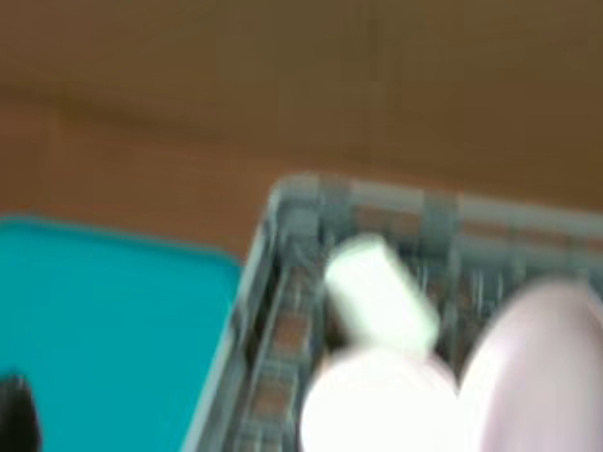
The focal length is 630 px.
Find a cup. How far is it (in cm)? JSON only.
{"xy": [379, 294], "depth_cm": 47.1}
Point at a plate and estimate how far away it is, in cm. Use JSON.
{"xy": [551, 402], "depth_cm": 39.8}
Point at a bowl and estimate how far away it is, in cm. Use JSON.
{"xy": [379, 431], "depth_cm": 39.9}
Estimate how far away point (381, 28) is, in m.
0.597
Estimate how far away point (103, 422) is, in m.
0.512
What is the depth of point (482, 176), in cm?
69.4
